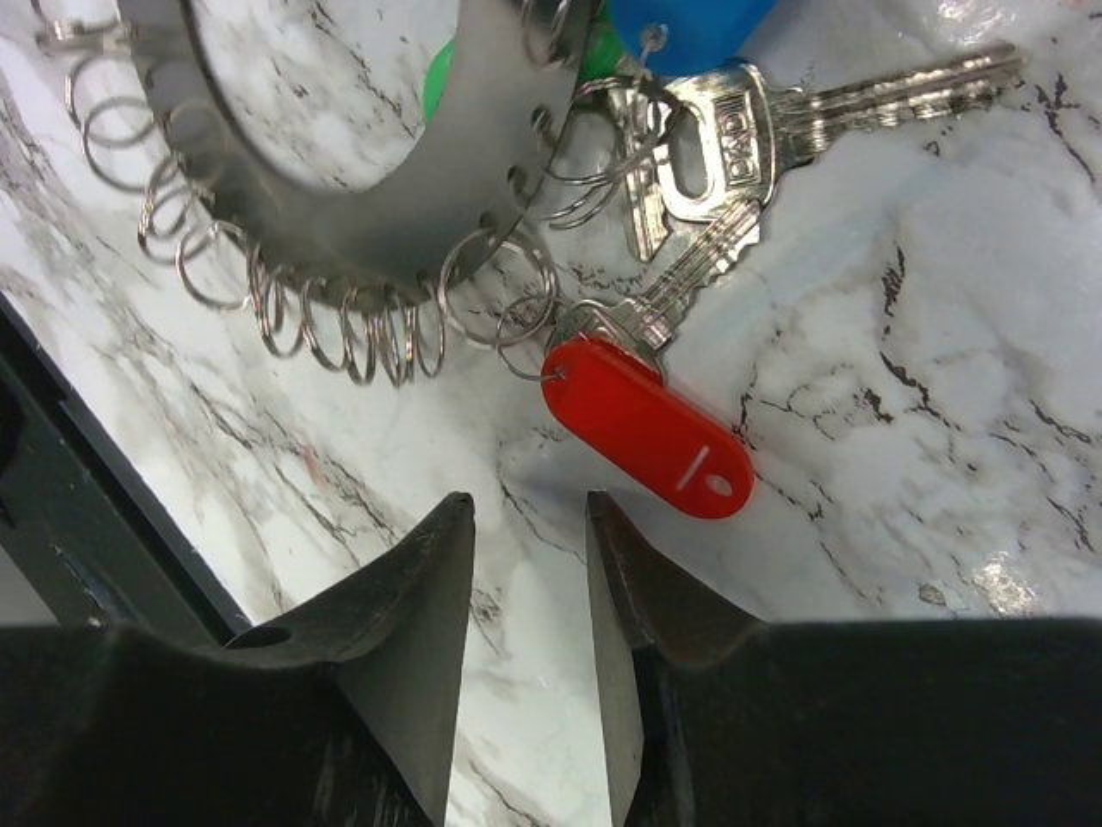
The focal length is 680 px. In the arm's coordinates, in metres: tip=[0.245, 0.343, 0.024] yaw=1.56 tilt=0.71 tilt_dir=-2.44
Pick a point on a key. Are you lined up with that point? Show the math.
Key: pixel (760, 130)
Going straight down, the gripper lands at: (551, 488)
Error right in the image ≈ 0.042 m
Error up in the image ≈ 0.075 m
Image right, in the arm's axes = (cos(yaw), sin(yaw)) = (cos(1.56), sin(1.56)) = (0.011, 1.000)
Image up, in the arm's axes = (-sin(yaw), cos(yaw)) = (-1.000, 0.011)
Move = error right × image right + error up × image up = 0.042 × (0.011, 1.000) + 0.075 × (-1.000, 0.011) = (-0.075, 0.043) m
Goal = tip + move = (0.245, 0.343) + (-0.075, 0.043) = (0.170, 0.386) m
Length of the move = √((-0.075)² + 0.043²) = 0.086 m
Lined up (within 0.02 m)? 0.086 ≥ 0.02, so no
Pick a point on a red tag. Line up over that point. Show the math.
Red tag: pixel (603, 391)
Going straight down, the gripper lands at: (551, 488)
Error right in the image ≈ 0.017 m
Error up in the image ≈ 0.027 m
Image right, in the arm's axes = (cos(yaw), sin(yaw)) = (cos(1.56), sin(1.56)) = (0.011, 1.000)
Image up, in the arm's axes = (-sin(yaw), cos(yaw)) = (-1.000, 0.011)
Move = error right × image right + error up × image up = 0.017 × (0.011, 1.000) + 0.027 × (-1.000, 0.011) = (-0.027, 0.017) m
Goal = tip + move = (0.245, 0.343) + (-0.027, 0.017) = (0.218, 0.360) m
Length of the move = √((-0.027)² + 0.017²) = 0.032 m
Already lined up (within 0.02 m)? 0.032 ≥ 0.02, so no
